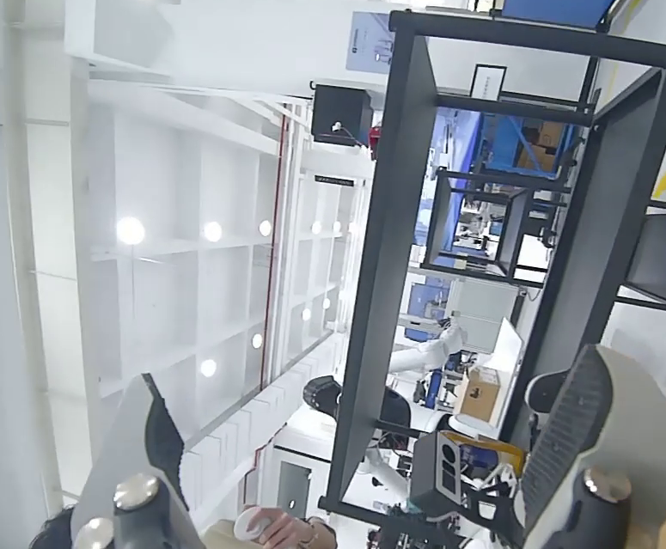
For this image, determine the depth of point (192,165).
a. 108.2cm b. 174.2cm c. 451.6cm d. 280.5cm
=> c. 451.6cm
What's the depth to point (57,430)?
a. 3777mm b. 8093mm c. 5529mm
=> a. 3777mm
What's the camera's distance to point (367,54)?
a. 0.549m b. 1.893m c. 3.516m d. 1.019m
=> c. 3.516m
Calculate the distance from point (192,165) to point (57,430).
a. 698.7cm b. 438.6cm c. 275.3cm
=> c. 275.3cm
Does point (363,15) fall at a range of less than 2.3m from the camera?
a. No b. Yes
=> a. No
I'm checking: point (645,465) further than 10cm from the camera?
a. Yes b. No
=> b. No
